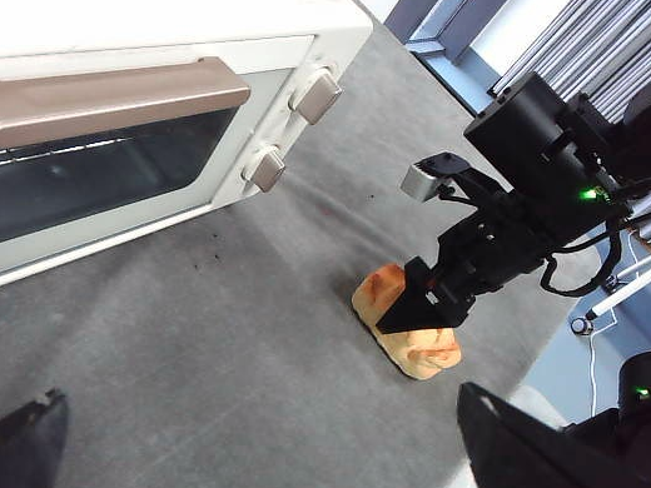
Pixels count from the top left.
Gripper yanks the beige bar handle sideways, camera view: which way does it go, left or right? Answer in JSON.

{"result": "right"}

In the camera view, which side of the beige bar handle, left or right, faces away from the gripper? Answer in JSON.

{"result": "left"}

